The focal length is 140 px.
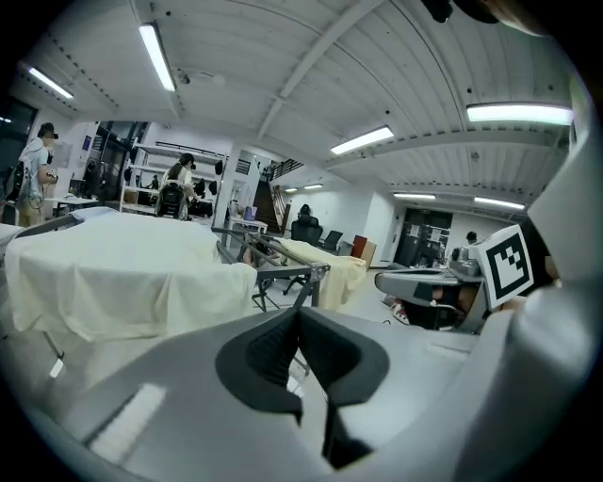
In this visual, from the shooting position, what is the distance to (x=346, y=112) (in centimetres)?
175.2

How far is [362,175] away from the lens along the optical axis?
4076 mm

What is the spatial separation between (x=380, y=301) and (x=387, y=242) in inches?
130.50

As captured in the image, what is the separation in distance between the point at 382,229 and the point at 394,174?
6.075ft

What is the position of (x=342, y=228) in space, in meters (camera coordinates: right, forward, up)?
(1.543, 4.714, 0.314)

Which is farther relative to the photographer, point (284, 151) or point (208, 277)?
point (284, 151)

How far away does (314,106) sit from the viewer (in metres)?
1.802

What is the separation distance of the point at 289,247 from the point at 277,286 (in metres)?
1.535

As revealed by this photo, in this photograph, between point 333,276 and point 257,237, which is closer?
point 333,276

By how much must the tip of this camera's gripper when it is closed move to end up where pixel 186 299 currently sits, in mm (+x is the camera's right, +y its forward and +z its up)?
(-159, 45, -32)

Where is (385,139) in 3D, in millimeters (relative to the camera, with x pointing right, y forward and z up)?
(1646, 2083, 1822)

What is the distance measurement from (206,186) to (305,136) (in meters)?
2.353

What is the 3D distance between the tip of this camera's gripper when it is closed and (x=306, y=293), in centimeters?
32.8

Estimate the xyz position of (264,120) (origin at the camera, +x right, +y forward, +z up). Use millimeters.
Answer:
(-683, 2420, 2421)

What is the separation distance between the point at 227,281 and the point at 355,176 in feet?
16.515

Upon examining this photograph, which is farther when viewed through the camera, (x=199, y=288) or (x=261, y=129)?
(x=261, y=129)

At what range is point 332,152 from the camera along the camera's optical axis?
3.262 meters

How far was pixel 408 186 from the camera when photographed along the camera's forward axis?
137.70 inches

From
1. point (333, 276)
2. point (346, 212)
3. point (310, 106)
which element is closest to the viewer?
point (333, 276)

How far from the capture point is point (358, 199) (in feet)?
13.943

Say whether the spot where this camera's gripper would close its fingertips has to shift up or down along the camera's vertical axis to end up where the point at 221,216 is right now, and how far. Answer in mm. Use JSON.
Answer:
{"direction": "up", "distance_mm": 529}

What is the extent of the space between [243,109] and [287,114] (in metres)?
0.887

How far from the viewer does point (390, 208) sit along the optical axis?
4.394m

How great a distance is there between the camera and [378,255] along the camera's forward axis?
4593mm

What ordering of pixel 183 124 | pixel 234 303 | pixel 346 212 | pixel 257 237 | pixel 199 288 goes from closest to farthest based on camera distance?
pixel 199 288, pixel 234 303, pixel 257 237, pixel 183 124, pixel 346 212

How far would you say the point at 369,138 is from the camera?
172.9 cm

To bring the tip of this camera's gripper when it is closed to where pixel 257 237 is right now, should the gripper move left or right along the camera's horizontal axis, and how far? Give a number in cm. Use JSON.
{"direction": "left", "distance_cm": 20.4}
